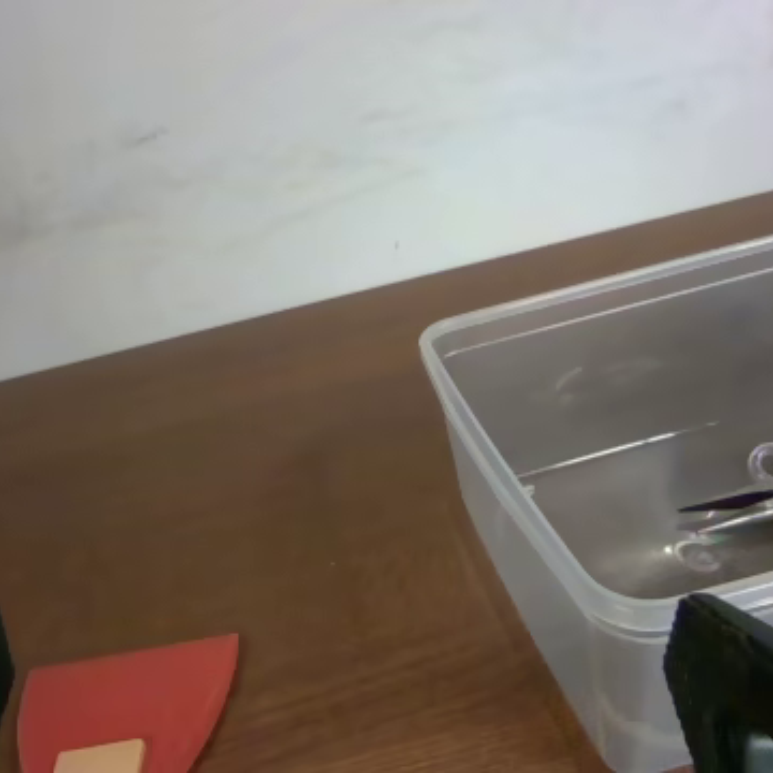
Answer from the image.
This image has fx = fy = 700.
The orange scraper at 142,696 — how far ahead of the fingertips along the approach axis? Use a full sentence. The along-axis distance from the fingertips to the orange scraper at 142,696 works out to 13.3 cm.
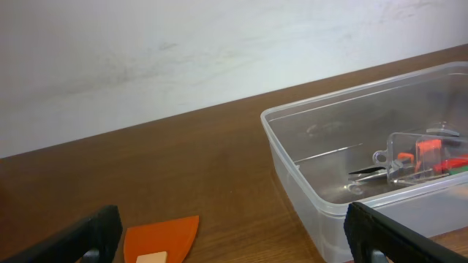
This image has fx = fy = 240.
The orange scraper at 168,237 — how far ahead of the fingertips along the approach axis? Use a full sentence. The along-axis distance from the fingertips to the orange scraper at 168,237 works out to 13.2 cm.
